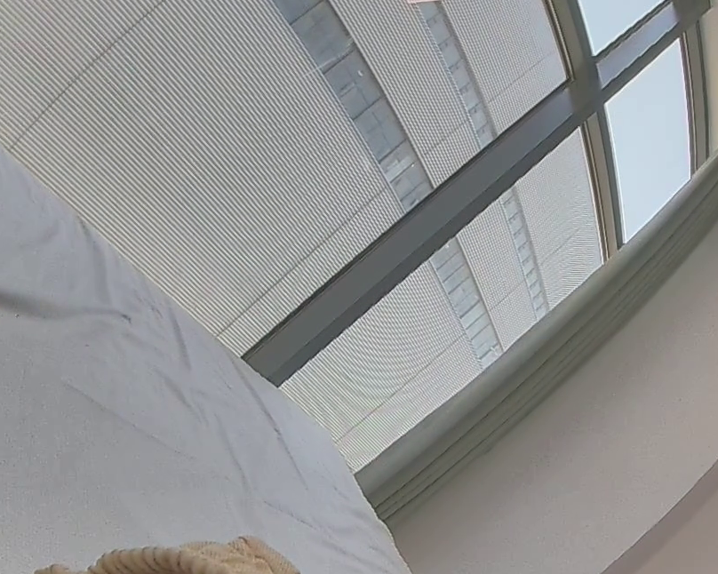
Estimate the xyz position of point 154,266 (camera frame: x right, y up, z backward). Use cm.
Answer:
(-56.4, 7.1, -120.5)

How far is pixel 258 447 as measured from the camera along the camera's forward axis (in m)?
0.818

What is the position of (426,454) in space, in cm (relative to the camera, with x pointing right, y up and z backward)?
(29.5, -68.2, -184.1)

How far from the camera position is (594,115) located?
173.1 centimetres

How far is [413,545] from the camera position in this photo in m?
1.882

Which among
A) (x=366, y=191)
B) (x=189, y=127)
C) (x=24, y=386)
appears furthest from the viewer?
(x=366, y=191)

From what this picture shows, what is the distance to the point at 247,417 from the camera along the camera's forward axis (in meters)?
0.906

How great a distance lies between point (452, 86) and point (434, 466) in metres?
1.487

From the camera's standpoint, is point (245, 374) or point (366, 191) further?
point (366, 191)

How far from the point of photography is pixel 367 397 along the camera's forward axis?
1739 millimetres

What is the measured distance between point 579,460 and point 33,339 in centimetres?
210.0

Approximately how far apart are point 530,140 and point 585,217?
1.901 feet

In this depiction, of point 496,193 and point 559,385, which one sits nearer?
point 496,193

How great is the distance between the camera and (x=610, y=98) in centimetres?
168.0

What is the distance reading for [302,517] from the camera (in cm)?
73.2

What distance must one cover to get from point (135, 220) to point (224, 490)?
2.760 ft

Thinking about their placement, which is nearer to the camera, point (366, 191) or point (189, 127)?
point (189, 127)

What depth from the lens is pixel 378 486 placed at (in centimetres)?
179.1

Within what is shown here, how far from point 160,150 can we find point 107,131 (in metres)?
0.142

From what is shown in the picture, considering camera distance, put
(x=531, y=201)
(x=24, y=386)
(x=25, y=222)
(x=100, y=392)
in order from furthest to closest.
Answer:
(x=531, y=201) → (x=25, y=222) → (x=100, y=392) → (x=24, y=386)

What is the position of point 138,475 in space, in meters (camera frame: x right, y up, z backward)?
(-0.222, -0.190, -0.405)

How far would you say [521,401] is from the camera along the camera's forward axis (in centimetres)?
202.4

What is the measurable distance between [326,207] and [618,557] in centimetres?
173.6
